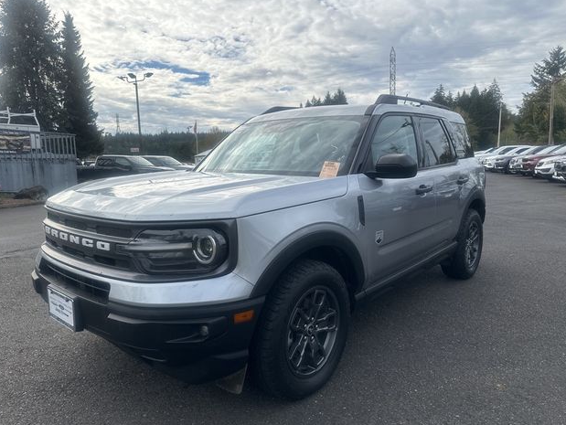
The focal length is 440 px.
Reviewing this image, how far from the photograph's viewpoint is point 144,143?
62.9 metres

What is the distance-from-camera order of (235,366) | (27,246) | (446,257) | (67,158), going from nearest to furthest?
(235,366) → (446,257) → (27,246) → (67,158)

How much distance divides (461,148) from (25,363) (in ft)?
15.2

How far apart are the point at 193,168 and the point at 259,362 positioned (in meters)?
2.28

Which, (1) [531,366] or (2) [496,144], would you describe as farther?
(2) [496,144]

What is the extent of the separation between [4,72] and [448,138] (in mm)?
36636

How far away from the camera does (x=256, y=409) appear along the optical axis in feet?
8.54

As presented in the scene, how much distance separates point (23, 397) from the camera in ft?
8.97

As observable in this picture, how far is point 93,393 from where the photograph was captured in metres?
2.78

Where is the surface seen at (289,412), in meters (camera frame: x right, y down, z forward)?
(0.04, 1.16, 2.57)

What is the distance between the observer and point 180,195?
98.0 inches

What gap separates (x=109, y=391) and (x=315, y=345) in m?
1.34

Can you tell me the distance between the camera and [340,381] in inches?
115

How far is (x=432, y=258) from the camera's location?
4141 millimetres

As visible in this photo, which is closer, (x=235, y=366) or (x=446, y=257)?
(x=235, y=366)

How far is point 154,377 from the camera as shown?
117 inches

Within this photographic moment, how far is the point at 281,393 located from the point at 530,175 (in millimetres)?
24112

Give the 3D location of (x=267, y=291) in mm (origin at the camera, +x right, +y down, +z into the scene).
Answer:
(-82, 416, 2347)

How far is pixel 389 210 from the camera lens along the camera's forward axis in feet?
11.0

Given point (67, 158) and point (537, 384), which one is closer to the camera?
point (537, 384)

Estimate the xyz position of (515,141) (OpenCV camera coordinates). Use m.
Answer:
(29.90, -9.18, 57.42)

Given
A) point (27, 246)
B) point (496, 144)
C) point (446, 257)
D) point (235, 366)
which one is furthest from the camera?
point (496, 144)

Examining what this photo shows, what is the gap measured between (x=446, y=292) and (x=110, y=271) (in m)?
3.59
